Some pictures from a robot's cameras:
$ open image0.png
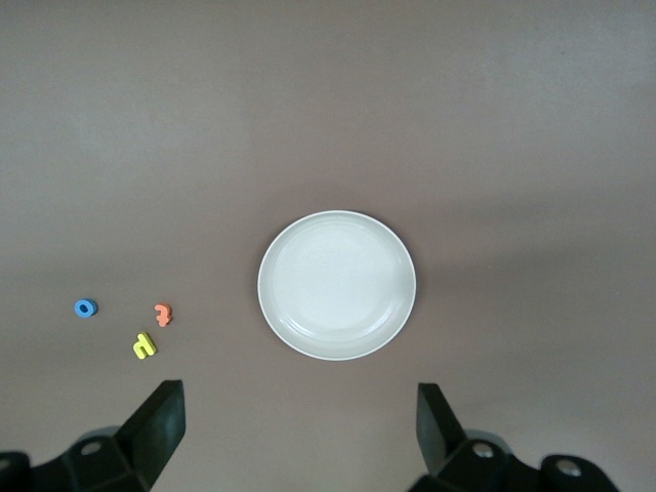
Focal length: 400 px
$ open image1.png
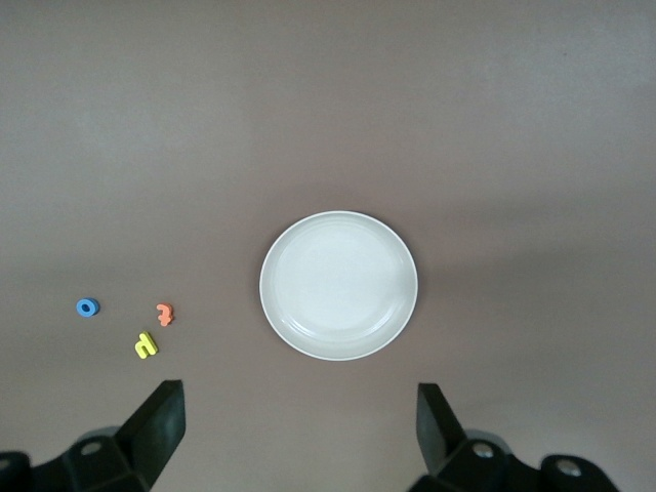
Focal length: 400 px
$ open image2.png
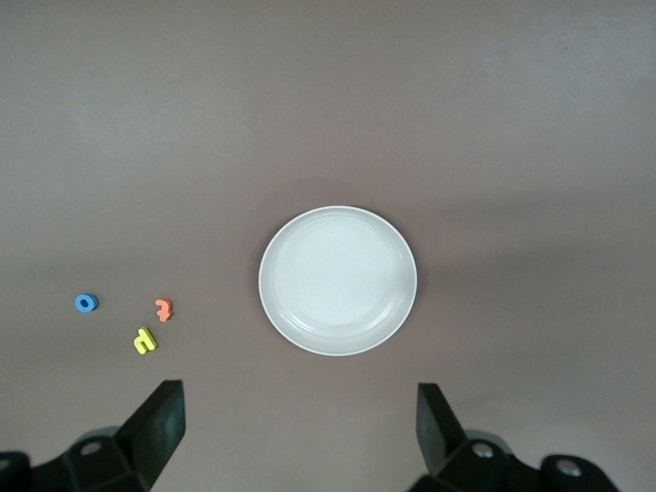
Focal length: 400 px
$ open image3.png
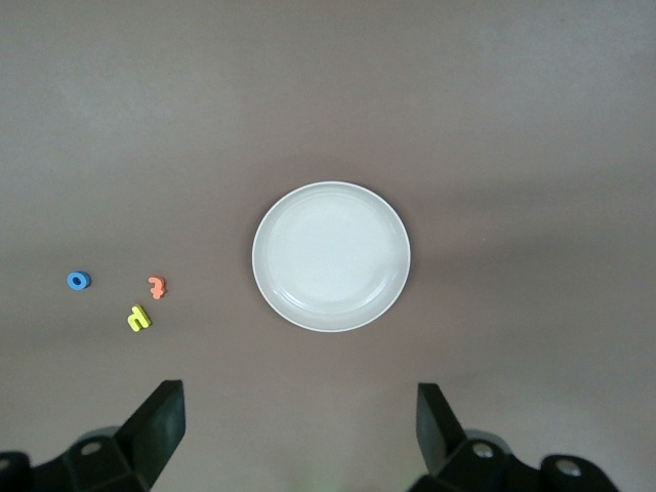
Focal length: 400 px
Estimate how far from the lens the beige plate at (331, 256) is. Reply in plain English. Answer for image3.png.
Seen from the camera, the beige plate at (331, 256) lies at a depth of 51.8 centimeters.
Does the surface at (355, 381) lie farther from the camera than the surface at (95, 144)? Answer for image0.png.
yep
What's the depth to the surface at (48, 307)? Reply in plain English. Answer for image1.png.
From the lens, the surface at (48, 307) is about 52.9 centimeters away.
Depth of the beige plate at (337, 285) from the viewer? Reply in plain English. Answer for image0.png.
The z-distance from the camera to the beige plate at (337, 285) is 51.8 centimeters.
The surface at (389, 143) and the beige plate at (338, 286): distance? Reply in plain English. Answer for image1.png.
The distance of the surface at (389, 143) from the beige plate at (338, 286) is about 19.0 centimeters.
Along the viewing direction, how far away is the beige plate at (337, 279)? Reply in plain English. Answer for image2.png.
As far as I can tell, the beige plate at (337, 279) is 51.7 centimeters from the camera.
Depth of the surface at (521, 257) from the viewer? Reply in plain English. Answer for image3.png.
The surface at (521, 257) appears at a camera distance of 52.4 centimeters.
